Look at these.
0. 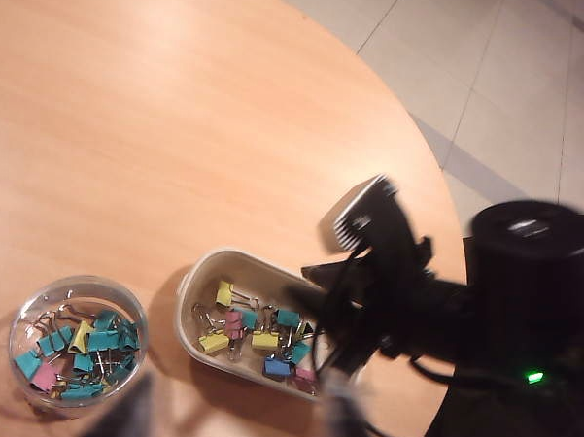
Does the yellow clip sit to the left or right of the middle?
left
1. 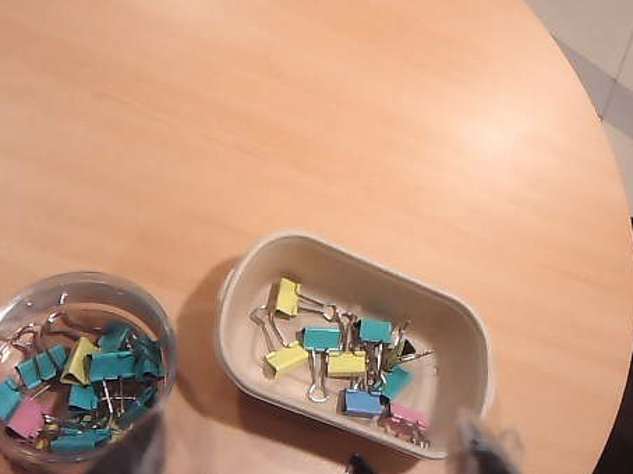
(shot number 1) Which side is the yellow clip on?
left
